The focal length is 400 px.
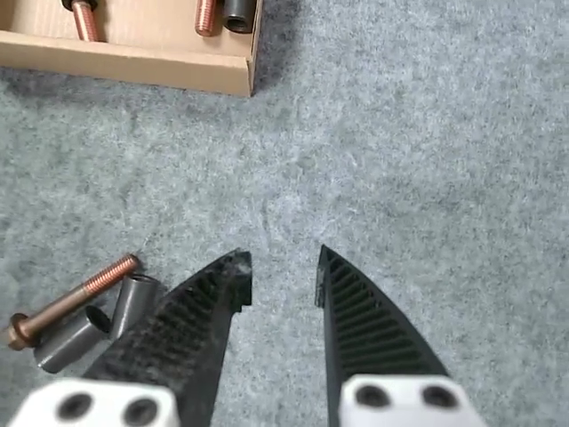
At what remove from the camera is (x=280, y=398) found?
0.722 ft

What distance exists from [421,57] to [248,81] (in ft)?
0.340

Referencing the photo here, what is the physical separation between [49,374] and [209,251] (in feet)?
0.356

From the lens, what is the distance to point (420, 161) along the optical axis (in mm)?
229

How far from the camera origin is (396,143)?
23.0 centimetres

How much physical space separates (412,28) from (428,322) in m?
0.167

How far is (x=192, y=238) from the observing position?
0.225 metres

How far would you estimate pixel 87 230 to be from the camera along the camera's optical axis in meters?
0.224

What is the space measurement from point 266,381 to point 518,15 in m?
0.253

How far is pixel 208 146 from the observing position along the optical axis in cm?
22.9

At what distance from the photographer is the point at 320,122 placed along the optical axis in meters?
0.230

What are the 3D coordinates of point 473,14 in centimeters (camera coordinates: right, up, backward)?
(11.1, 11.1, -23.4)

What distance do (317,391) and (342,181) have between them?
0.116 m

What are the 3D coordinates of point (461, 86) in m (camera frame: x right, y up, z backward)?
(0.103, 0.068, -0.232)

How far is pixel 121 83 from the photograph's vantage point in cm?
23.0

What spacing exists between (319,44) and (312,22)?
0.014m

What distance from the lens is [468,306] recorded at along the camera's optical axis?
8.84 inches

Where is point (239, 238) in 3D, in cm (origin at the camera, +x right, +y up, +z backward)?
(-2.3, -1.8, -22.5)
